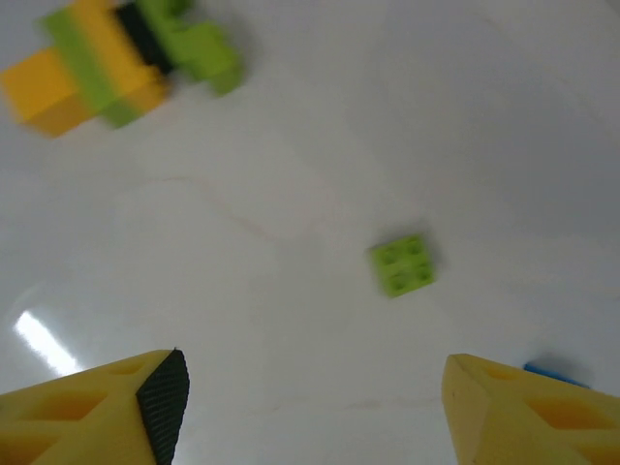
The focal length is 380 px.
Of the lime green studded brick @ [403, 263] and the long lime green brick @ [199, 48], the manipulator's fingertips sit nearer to the lime green studded brick.
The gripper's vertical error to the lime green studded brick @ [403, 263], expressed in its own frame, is 1.8 inches down.
